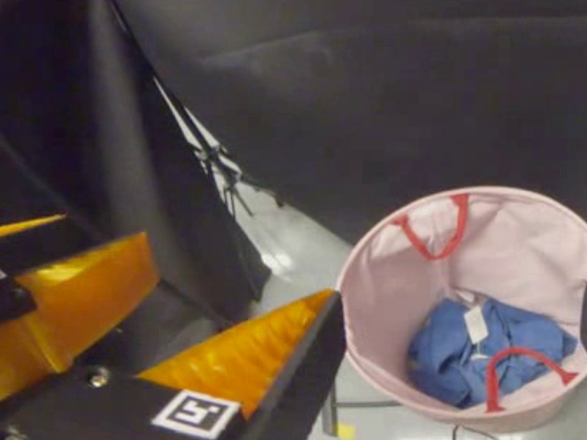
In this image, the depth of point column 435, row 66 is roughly 25.0 inches.
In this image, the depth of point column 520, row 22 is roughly 20.5 inches.
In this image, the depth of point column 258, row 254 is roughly 52.3 inches.
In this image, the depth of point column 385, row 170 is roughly 34.3 inches.
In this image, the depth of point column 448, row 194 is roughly 25.9 inches.
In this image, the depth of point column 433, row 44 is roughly 23.7 inches.
